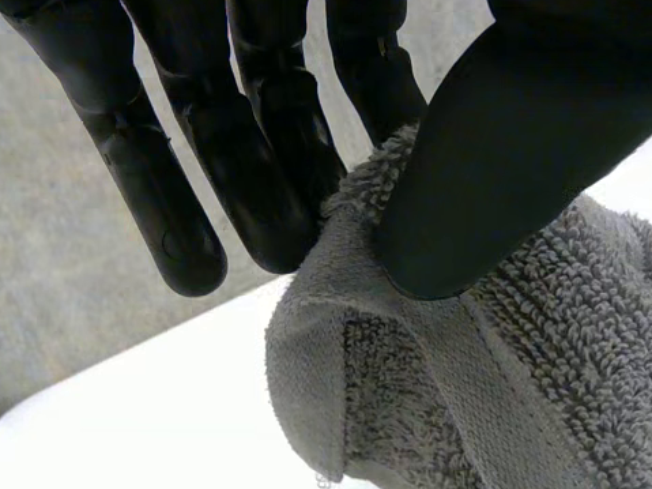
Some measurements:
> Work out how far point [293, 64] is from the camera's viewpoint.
14.6 cm.
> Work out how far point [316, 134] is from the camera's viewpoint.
14.1 cm.
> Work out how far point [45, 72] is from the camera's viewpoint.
62.0 cm.
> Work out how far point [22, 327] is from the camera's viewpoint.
66.2 cm.
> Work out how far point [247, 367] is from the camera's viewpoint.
50.1 cm.
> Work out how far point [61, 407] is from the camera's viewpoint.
58.8 cm.
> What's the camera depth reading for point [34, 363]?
67.3 cm.
